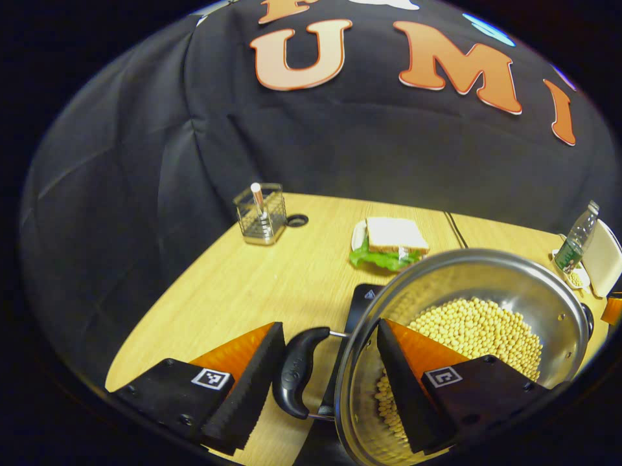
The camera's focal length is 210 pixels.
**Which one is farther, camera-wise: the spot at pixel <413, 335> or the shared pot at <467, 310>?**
The shared pot at <467, 310>

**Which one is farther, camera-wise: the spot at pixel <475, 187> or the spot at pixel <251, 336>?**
The spot at pixel <475, 187>

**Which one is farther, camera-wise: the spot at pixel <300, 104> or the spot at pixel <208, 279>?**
The spot at pixel <300, 104>

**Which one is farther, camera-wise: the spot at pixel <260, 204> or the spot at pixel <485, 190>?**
The spot at pixel <485, 190>

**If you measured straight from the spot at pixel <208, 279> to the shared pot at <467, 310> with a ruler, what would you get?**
15.4 in

